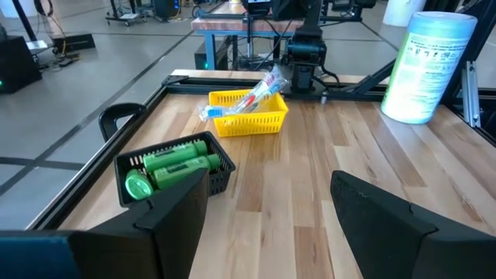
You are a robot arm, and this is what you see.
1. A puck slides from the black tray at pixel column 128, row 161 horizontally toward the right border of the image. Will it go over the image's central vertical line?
yes
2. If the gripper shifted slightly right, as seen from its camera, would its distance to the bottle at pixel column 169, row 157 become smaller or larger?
larger
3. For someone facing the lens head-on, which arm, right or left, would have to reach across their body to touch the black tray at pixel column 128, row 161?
left
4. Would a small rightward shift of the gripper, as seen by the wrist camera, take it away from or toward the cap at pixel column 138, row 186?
away from
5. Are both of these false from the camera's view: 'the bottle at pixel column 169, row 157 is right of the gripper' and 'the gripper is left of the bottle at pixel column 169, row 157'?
yes
